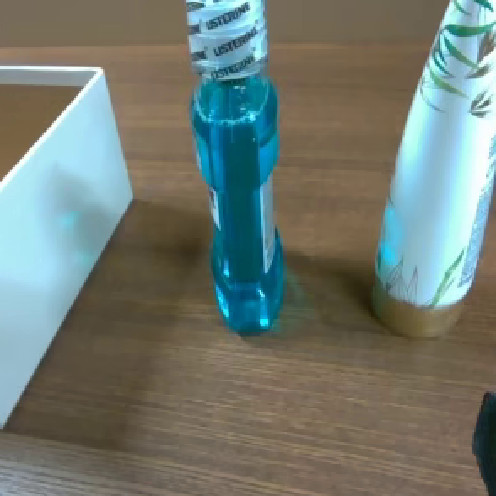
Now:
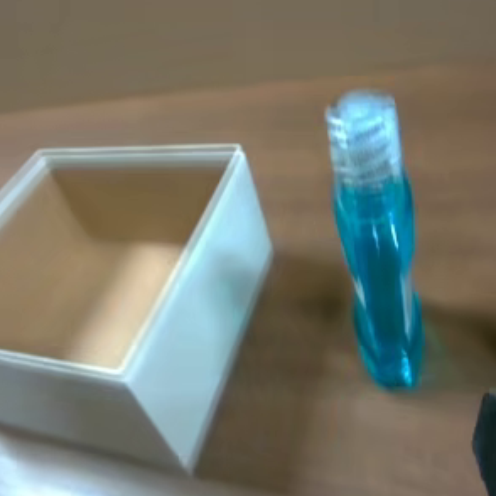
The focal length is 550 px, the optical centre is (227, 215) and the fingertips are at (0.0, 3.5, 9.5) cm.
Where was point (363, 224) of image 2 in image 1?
[221, 125]
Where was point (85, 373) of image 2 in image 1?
out of view
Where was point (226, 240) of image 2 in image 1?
[74, 164]
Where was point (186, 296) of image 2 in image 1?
[13, 209]
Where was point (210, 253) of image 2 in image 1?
[51, 173]
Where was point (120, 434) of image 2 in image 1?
out of view
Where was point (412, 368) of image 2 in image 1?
[269, 308]
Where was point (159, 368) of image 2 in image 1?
out of view
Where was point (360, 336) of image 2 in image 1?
[215, 274]
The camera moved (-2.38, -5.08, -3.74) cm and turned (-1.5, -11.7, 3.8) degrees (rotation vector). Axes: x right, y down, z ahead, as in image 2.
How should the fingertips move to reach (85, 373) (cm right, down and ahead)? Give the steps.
In image 1: out of view, so can't triangulate
Depth by eye ≈ 27.0 cm
Right of the camera = (x − centre x) × depth / focal length = (85 − 227) × 27.0 / 550 = -7.0 cm
Down from the camera = (y − centre y) × depth / focal length = (373 − 215) × 27.0 / 550 = 7.8 cm
From the fingertips = (right, down, depth) − fingertips = (-7.0, 7.8, 27.0) − (0.0, 3.5, 9.5) = (-7.0, 4.3, 17.5) cm
Between the fingers? no
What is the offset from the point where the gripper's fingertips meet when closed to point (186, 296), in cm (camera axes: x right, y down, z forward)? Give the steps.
In image 1: (13, 209)
Lens distortion: small
Without the rotation = (13, 209) rotated by (1.5, 11.7, -3.8) degrees = (134, 205)
Shift in y = 205 − 296 = -91 px
Pixels from centre = 205 − 215 = -10 px
Depth = (focal length × move down − pixels from centre × move ahead) / shift = (550 × (-5.08) − (-10) × (-3.74)) / (-91) = (-2794 − 37.4) / (-91) = -2831.4 / (-91) = 31.1 cm
Right of the camera = (x − centre x) × depth / focal length = (186 − 227) × 31.1 / 550 = -2.3 cm
Down from the camera = (y − centre y) × depth / focal length = (296 − 215) × 31.1 / 550 = 4.6 cm
From the fingertips = (right, down, depth) − fingertips = (-2.3, 4.6, 31.1) − (0.0, 3.5, 9.5) = (-2.3, 1.1, 21.6) cm
Between the fingers? no
